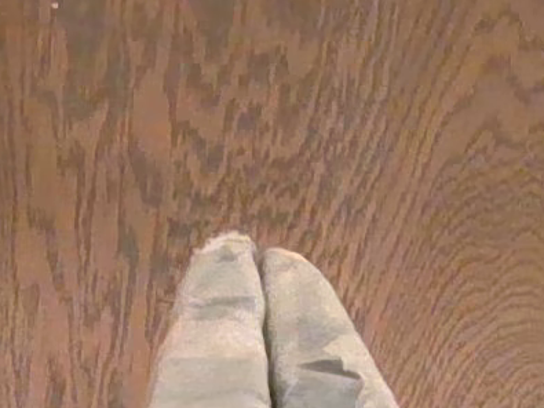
From where the picture was taken, the point at (364, 276) is about 55.2 cm away.
Along the camera's viewing axis, the point at (4, 399) is 52.0 cm out.
The z-distance from the camera to the point at (397, 48) is 56.0 cm.
The point at (313, 160) and the point at (397, 48) are 8.3 cm apart.
The camera sees the point at (221, 208) at a depth of 54.2 cm.
The distance from the camera to the point at (313, 160) is 55.1 cm.
From the lens, the point at (515, 22) is about 56.9 cm away.
The point at (379, 302) lies at roughly 55.2 cm from the camera.
